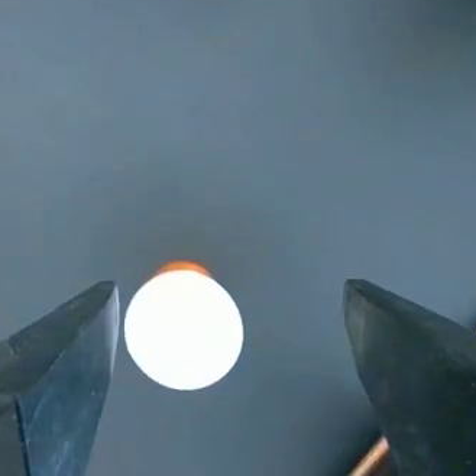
**In the camera on the hand, the upright orange bottle is how much up or down from the gripper center line?
A. 5.1 centimeters down B. 5.1 centimeters up**
A.

**For the upright orange bottle, what's the left/right correction for the gripper in cm?**
1.1 centimeters left

**What depth would a depth sensor at the camera report for the upright orange bottle?
A. 18.7 centimeters B. 7.5 centimeters C. 29.5 centimeters D. 11.8 centimeters**
A.

